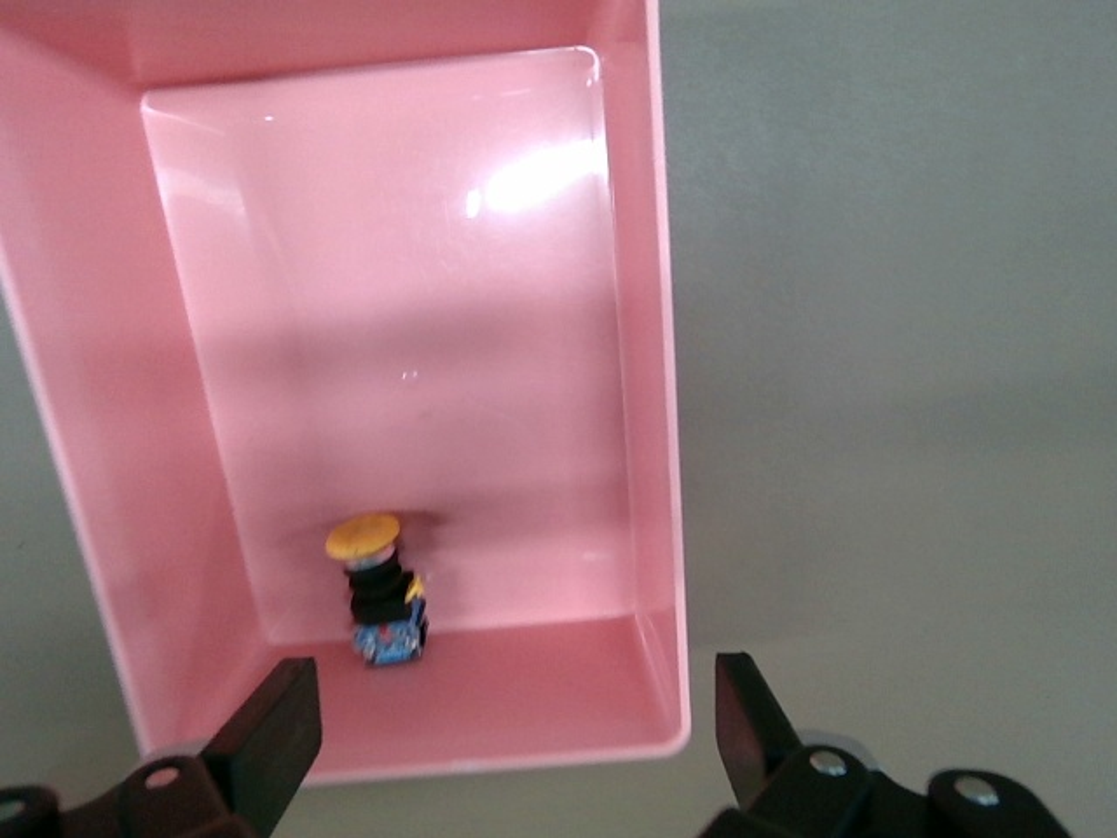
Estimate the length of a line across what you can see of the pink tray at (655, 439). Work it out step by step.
True size ≈ 24.2 cm
Opposite edges: (37, 397), (673, 368)
Size in the image = √((673 − 37)² + (397 − 368)²) = 637 px
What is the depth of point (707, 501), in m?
0.374
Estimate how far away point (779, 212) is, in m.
0.333
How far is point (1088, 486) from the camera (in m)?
0.375
